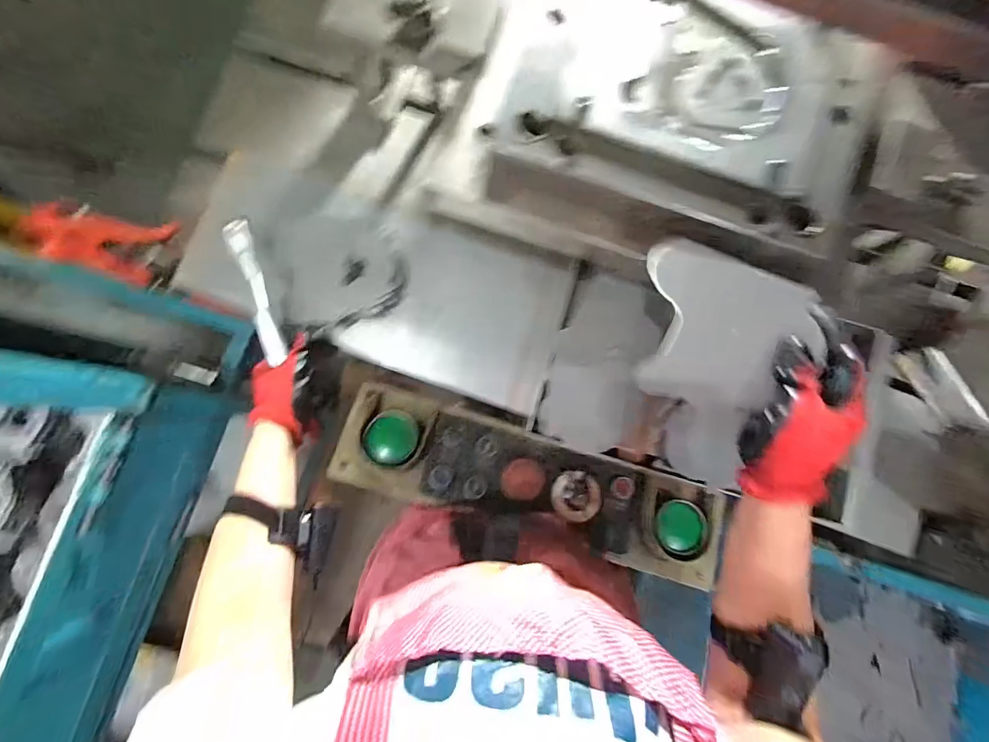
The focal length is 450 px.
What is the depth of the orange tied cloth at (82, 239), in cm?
53.1
